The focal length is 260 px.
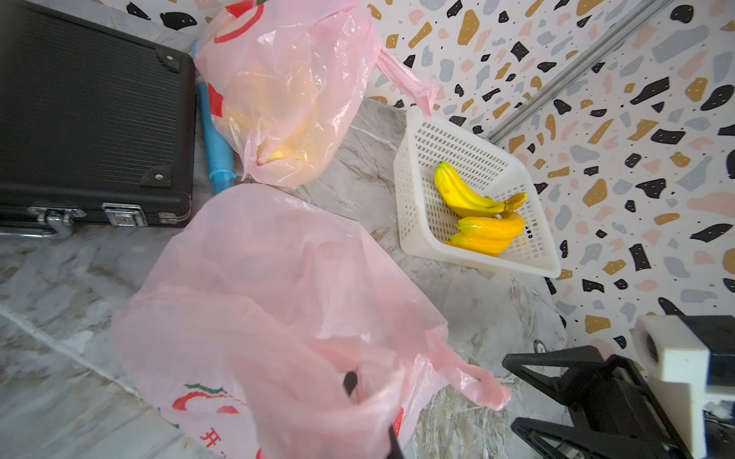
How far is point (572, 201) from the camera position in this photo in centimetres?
65.4

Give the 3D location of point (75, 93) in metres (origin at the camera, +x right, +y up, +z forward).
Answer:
(-0.274, 0.131, 0.246)

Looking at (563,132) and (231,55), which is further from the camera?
(563,132)

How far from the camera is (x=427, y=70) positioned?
0.569 meters

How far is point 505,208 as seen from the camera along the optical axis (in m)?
0.512

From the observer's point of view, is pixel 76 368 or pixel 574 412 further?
pixel 574 412

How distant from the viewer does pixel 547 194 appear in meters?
0.700

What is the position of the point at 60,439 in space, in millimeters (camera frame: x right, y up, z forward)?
(-245, -151, 207)

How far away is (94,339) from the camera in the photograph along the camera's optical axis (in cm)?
23.6

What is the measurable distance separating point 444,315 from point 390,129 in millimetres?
380

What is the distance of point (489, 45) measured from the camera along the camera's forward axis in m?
0.543

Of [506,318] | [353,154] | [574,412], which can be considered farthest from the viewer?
[506,318]

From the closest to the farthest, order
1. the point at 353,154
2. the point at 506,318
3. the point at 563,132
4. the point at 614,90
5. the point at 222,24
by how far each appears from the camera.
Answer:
the point at 222,24 < the point at 353,154 < the point at 506,318 < the point at 614,90 < the point at 563,132

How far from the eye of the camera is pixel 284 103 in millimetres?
292

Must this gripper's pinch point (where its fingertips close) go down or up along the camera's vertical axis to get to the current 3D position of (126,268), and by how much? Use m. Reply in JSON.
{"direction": "up", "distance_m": 0.022}

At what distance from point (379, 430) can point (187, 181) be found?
296 mm

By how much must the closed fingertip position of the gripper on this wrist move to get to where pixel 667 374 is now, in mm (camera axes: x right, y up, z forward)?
(205, -35, 78)

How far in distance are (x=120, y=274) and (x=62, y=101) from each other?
15.7 centimetres

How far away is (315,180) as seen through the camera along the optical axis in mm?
420

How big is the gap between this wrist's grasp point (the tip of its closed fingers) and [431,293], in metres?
0.380

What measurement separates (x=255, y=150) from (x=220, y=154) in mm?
58

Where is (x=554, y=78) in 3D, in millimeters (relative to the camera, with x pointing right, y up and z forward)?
(486, 383, 654)

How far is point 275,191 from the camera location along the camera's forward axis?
1.140ft

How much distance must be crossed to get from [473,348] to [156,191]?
1.642ft

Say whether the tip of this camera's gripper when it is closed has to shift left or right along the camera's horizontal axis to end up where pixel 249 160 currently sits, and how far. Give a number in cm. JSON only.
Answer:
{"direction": "left", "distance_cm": 13.3}

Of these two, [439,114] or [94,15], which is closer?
[94,15]

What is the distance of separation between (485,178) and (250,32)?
0.525 meters
